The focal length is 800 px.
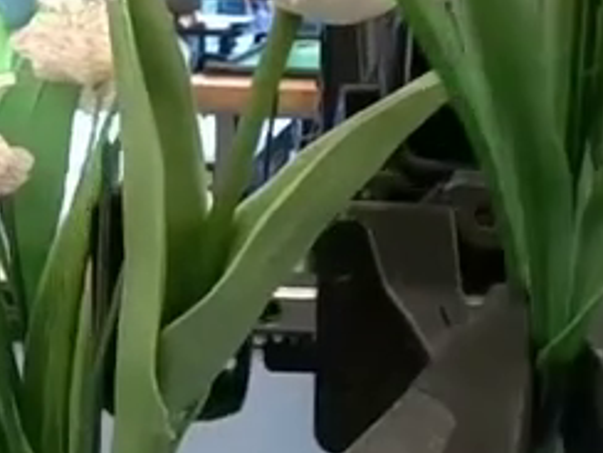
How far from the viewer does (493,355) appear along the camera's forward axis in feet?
0.267

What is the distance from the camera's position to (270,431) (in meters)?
0.532

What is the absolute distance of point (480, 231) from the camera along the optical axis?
19.9 cm

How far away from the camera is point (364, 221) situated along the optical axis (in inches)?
7.40

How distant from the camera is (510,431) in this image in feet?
0.215

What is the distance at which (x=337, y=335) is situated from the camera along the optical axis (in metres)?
0.192

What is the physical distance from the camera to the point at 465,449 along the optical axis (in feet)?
0.207

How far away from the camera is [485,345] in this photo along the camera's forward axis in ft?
0.275
